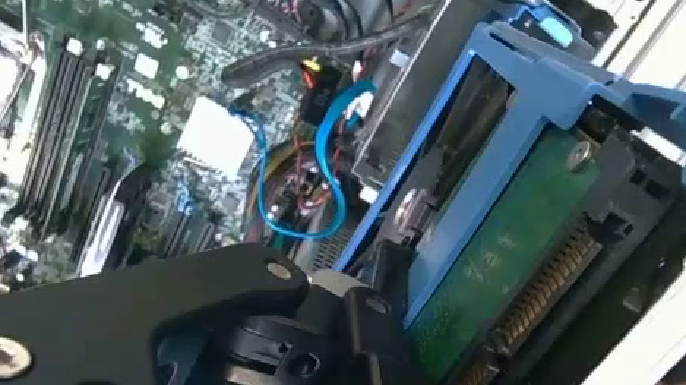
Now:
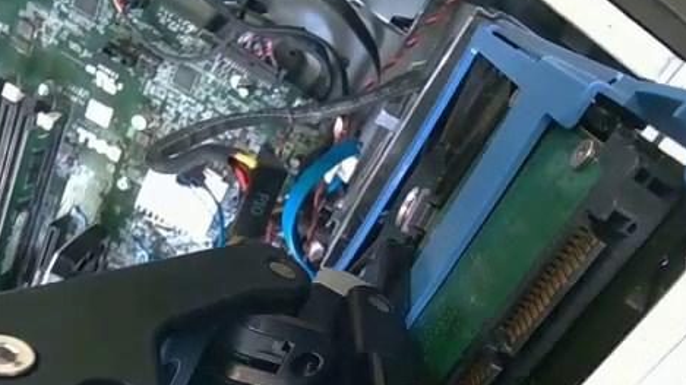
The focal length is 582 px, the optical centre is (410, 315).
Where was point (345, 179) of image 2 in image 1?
[362, 114]
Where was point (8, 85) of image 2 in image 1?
[72, 40]
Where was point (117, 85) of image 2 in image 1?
[163, 40]
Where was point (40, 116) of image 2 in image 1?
[99, 67]
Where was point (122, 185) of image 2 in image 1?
[164, 129]
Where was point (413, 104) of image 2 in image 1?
[424, 38]
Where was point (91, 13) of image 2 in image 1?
out of view
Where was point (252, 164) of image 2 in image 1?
[316, 68]
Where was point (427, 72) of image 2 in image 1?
[435, 11]
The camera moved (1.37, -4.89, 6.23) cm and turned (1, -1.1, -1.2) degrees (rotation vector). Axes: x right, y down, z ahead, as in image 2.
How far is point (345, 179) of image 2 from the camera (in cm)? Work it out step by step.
In image 1: (362, 114)
Lens distortion: small
With the camera's turn undone = (362, 114) rotated by (-1, 1.1, 1.2) degrees = (378, 125)
Shift in y = 125 − 179 = -54 px
Pixels from centre = 125 − 315 = -190 px
Depth = (focal length × move down − pixels from centre × move ahead) / shift = (582 × (-4.89) − (-190) × 6.23) / (-54) = (-2845.98 − (-1183.7)) / (-54) = -1662.28 / (-54) = 30.8 cm
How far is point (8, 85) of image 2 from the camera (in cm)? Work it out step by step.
In image 1: (72, 40)
Lens distortion: small
With the camera's turn undone = (72, 40) rotated by (-1, 1.1, 1.2) degrees = (95, 48)
Shift in x = 95 − 8 = 87 px
Pixels from centre = 95 − 410 = -315 px
Depth = (focal length × move right − pixels from centre × move ahead) / shift = (582 × 1.37 − (-315) × 6.23) / 87 = (797.34 − (-1962.45)) / 87 = 2759.79 / 87 = 31.7 cm
